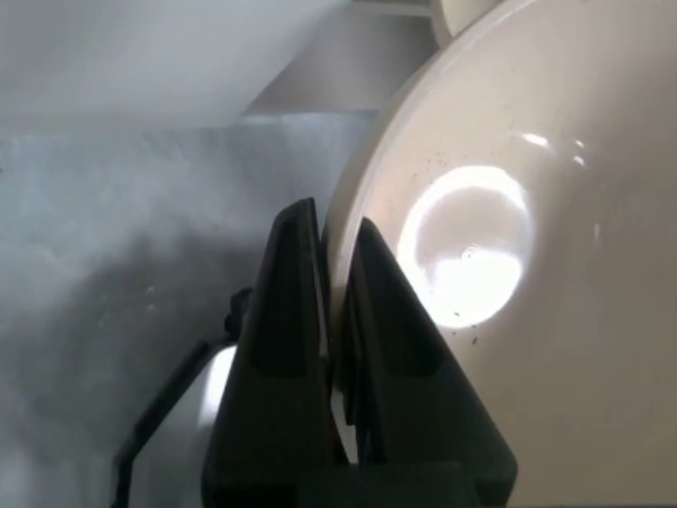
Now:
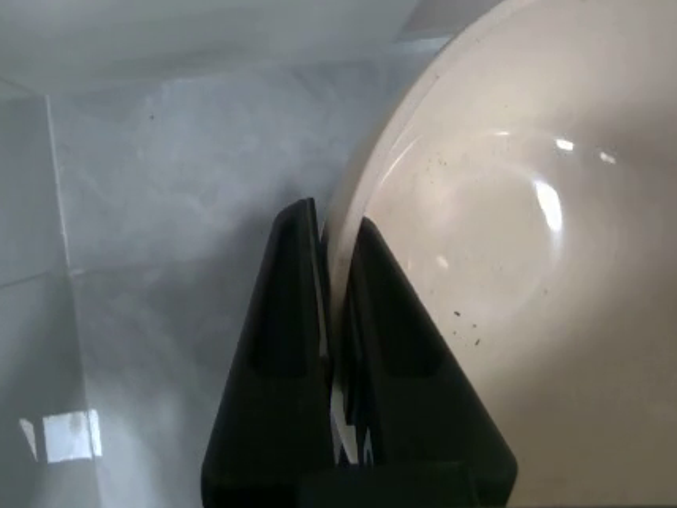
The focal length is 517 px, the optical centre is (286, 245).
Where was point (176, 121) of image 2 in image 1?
[27, 174]
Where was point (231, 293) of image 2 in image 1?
[84, 342]
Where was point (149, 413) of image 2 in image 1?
out of view
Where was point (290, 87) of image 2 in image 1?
[141, 148]
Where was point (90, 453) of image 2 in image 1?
out of view
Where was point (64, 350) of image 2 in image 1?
out of view
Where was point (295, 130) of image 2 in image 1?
[146, 186]
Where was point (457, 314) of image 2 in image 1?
hidden
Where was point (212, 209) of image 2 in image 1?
[65, 260]
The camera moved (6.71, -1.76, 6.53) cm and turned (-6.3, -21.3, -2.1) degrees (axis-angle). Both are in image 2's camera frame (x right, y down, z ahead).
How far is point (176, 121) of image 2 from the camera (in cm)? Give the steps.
Same point in image 1: (27, 174)
Lens distortion: small
With the camera's turn undone = (27, 174) rotated by (6.3, 21.3, 2.1) degrees = (239, 119)
Parallax in x = 239 − 176 = 63 px
Pixels from centre = 239 − 286 = -47 px
Depth = (focal length × move right − pixels from centre × move ahead) ÷ parallax = (517 × 6.71 − (-47) × 6.53) ÷ 63 = (3469.07 − (-306.91)) ÷ 63 = 3775.98 ÷ 63 = 59.9 cm
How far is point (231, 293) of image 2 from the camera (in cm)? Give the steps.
Same point in image 1: (84, 342)
Lens distortion: small
With the camera's turn undone = (84, 342) rotated by (6.3, 21.3, 2.1) degrees = (285, 275)
Parallax in x = 285 − 231 = 54 px
Pixels from centre = 285 − 286 = -1 px
Depth = (focal length × move right − pixels from centre × move ahead) ÷ parallax = (517 × 6.71 − (-1) × 6.53) ÷ 54 = (3469.07 − (-6.53)) ÷ 54 = 3475.6 ÷ 54 = 64.4 cm
